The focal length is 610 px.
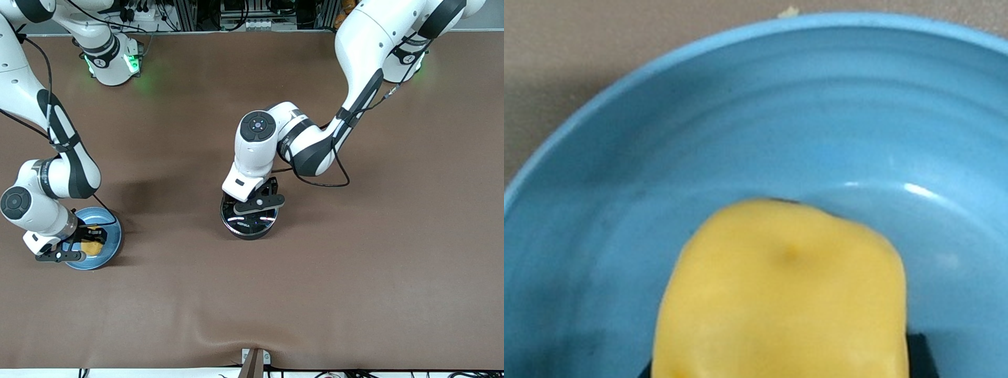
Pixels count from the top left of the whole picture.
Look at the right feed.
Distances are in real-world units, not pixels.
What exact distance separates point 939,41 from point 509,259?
0.115m

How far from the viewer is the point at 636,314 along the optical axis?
0.165 meters

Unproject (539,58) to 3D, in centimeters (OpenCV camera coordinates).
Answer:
(-5.8, -3.5, 17.0)

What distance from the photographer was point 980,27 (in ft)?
0.492

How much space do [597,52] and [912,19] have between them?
3.36 inches

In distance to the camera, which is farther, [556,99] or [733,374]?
[556,99]

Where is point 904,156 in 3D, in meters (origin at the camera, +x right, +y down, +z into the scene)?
(0.037, -0.008, 0.148)

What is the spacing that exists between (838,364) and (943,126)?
0.062m

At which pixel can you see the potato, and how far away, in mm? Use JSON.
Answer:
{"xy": [783, 356], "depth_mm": 122}

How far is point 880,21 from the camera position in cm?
13.1

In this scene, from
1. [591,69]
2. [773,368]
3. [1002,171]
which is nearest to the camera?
[773,368]

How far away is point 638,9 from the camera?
0.164 m

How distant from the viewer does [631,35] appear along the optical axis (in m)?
0.165

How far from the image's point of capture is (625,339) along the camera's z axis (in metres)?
0.167

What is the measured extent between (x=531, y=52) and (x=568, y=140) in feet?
0.124

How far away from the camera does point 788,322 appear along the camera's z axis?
124 mm

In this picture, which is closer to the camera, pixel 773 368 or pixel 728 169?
pixel 773 368

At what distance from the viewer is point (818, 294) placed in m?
0.126
